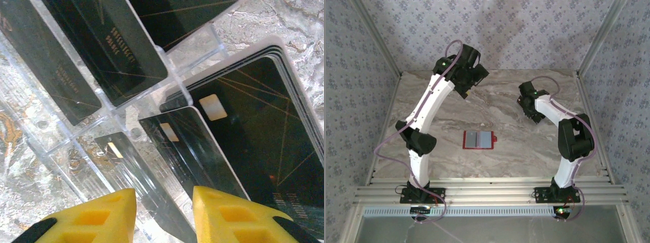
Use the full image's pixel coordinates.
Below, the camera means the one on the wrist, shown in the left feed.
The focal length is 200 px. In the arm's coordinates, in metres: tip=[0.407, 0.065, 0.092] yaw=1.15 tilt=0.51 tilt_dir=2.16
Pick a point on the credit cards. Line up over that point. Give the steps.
Credit cards: at (253, 147)
Where the gripper would land: (138, 163)
Gap right in the image ≈ 0.032 m
Gap up in the image ≈ 0.024 m
Image right, in the arm's axes = (cos(yaw), sin(yaw)) = (cos(1.15), sin(1.15)) = (0.408, 0.913)
Image up, in the arm's axes = (-sin(yaw), cos(yaw)) = (-0.913, 0.408)
Move = gap right · image right + gap up · image up = 0.032 · (0.408, 0.913) + 0.024 · (-0.913, 0.408) = (-0.009, 0.039) m
New position = tip + move = (0.407, 0.065) + (-0.009, 0.039) = (0.398, 0.104) m
Length of the move = √((-0.009)² + 0.039²) = 0.040 m
Already lined up (within 0.02 m)? 0.040 ≥ 0.02, so no
